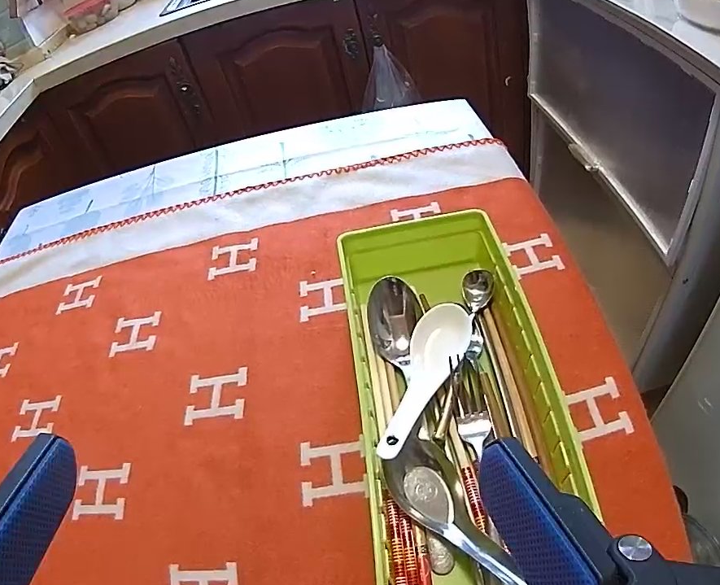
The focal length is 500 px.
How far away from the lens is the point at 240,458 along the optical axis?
0.315 metres

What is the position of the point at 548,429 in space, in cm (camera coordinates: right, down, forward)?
(11.7, 8.1, 28.2)

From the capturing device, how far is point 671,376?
2.831 ft

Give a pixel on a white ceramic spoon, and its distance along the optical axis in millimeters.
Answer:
(427, 367), 321 millimeters

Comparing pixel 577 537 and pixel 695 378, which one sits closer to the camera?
pixel 577 537

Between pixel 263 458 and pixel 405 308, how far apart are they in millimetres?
140

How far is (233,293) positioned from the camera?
42.3 centimetres

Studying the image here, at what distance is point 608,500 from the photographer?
0.851 ft

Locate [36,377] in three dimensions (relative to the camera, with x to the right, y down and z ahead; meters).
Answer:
(-0.296, 0.079, 0.387)

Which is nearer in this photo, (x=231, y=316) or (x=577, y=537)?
(x=577, y=537)

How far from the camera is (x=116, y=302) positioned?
438 mm

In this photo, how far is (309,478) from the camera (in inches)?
11.84

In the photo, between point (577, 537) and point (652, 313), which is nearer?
point (577, 537)

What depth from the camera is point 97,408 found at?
35.6cm

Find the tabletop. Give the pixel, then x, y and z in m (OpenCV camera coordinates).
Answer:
(174, 316), at (-0.160, 0.021, 0.414)

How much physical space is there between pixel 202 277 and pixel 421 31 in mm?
805

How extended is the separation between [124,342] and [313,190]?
0.241 m

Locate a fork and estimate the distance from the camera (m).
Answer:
(471, 428), 0.296 m

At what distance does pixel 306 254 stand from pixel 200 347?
0.412 ft

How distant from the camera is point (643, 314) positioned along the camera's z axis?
0.803 metres
